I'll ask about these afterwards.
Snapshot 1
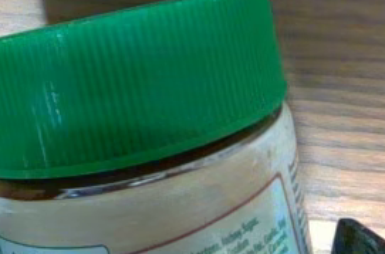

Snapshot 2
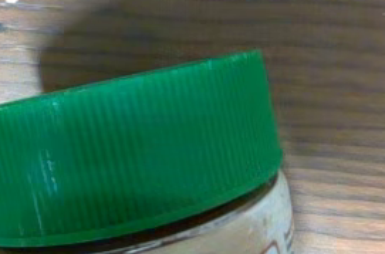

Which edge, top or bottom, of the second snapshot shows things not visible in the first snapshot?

Top

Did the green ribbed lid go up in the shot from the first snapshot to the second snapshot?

No

